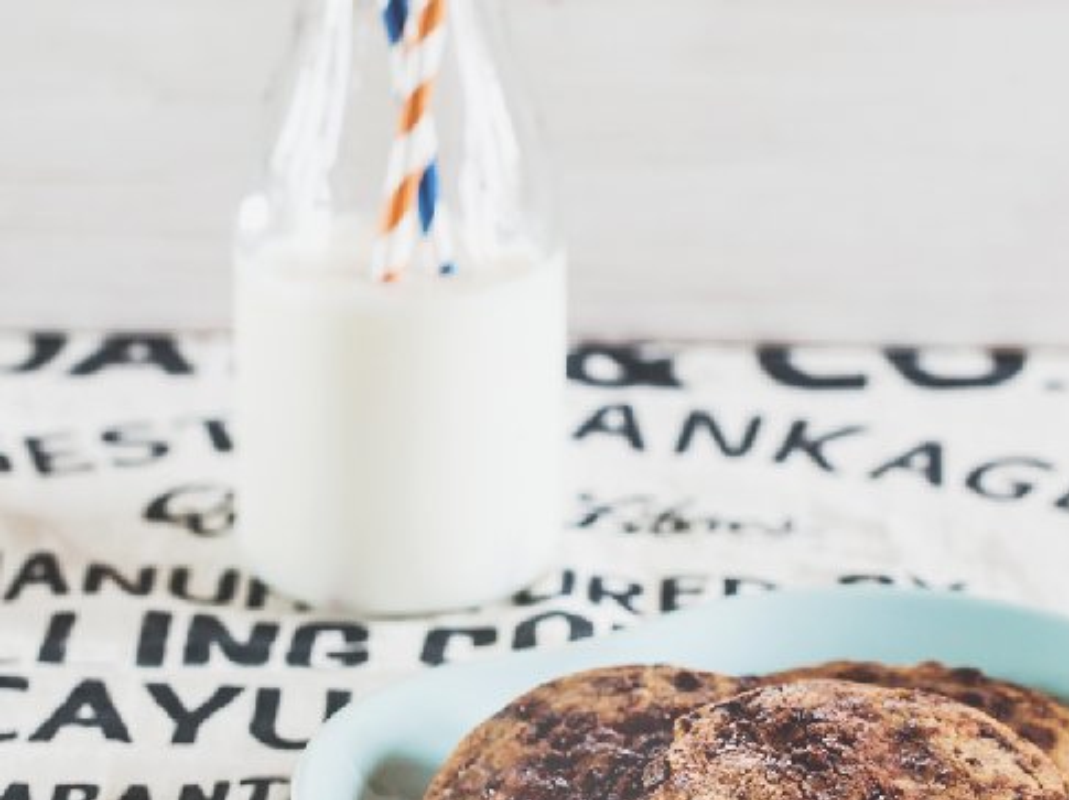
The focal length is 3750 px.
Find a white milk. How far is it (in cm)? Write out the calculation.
Pixel: (395, 426)
Endpoints: (347, 241), (448, 607)
Span in the image = sqrt((448 - 347)^2 + (607 - 241)^2) = 380 px
Real span: about 8.4 cm
Depth = focal length * real span / span in the image = 3750 * 8.4 / 380 = 82.9 cm
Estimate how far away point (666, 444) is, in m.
0.937
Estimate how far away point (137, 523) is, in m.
0.884
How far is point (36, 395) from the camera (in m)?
0.959
